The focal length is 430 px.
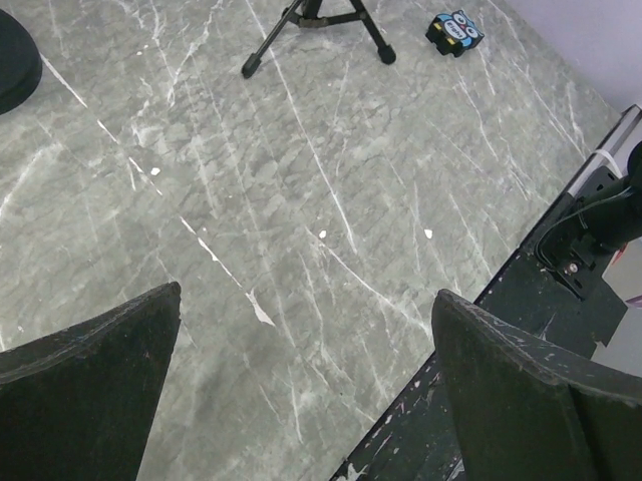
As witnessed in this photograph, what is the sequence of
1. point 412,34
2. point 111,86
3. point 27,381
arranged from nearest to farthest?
point 27,381
point 111,86
point 412,34

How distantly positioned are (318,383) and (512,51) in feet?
1.724

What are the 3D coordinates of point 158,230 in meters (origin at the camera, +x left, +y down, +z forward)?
(0.120, -0.007, 0.321)

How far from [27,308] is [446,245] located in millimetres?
335

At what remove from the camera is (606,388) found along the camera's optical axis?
0.066 metres

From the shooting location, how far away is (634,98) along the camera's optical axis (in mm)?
640

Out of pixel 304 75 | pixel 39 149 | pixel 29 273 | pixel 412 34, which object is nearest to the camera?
pixel 29 273

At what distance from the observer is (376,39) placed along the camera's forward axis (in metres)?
0.481

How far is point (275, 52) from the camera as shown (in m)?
0.436

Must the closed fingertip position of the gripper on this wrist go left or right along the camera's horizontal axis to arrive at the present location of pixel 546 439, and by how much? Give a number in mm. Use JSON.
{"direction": "right", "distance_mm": 44}

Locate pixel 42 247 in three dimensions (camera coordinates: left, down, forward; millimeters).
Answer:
(187, 4, 289)

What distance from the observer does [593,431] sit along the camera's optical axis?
0.197 ft

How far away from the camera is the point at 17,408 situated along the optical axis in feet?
0.232

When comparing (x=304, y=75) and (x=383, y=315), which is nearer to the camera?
(x=383, y=315)

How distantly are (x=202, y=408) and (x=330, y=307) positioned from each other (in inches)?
4.68

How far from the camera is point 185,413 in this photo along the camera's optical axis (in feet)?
0.909

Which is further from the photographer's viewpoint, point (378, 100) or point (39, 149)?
point (378, 100)

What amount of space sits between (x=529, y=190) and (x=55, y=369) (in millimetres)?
496

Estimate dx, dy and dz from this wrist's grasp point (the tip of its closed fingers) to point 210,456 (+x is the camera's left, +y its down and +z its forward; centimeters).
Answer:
(6.5, 11.8, 12.3)

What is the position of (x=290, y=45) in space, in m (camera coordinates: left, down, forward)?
(0.032, -0.201, 0.447)

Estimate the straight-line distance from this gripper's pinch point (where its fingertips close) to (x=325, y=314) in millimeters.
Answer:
193

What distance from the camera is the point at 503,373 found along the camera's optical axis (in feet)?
0.295

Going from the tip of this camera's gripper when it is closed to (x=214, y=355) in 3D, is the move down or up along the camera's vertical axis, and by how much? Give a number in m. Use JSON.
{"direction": "down", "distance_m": 0.061}

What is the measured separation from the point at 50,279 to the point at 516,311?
0.380 m

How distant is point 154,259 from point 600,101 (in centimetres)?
64.2

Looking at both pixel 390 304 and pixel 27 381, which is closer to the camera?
pixel 27 381

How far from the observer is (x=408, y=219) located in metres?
0.405
